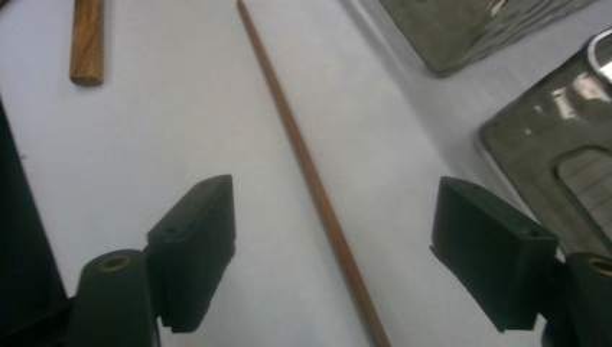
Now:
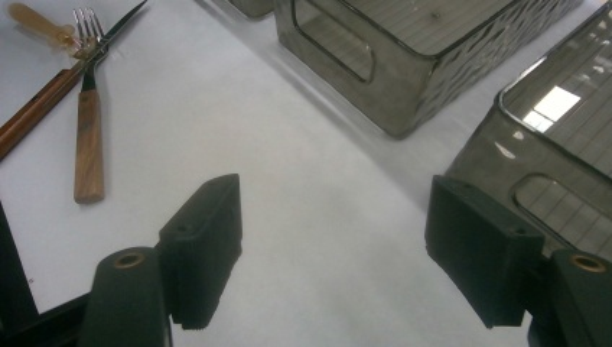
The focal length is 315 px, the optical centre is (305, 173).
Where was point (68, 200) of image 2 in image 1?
[63, 76]
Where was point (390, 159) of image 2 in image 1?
[423, 98]
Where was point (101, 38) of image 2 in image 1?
out of view
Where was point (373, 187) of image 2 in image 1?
[397, 125]
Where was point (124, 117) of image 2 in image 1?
out of view
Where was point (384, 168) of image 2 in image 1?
[415, 107]
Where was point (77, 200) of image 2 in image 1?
[72, 79]
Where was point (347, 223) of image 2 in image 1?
[360, 159]
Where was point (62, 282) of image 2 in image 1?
[56, 164]
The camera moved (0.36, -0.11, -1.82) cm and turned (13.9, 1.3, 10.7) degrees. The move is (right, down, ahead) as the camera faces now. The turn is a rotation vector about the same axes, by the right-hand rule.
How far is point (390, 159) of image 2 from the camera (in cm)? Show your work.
Match in image 1: (423, 98)
Lens distortion: small
With the camera's turn undone = (423, 98) rotated by (-13.9, -1.3, -10.7) degrees = (403, 157)
Disparity in x = 403 - 390 = 13 px
Pixels from centre = 403 - 305 = 98 px
Depth = (focal length * move right - pixels from centre * move ahead) / disparity = (315 * 0.36 - 98 * (-1.82)) / 13 = (113.4 - (-178.36)) / 13 = 291.76 / 13 = 22.4 cm
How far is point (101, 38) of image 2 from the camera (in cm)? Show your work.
Match in image 1: out of view, so can't triangulate
Depth ≈ 29.0 cm
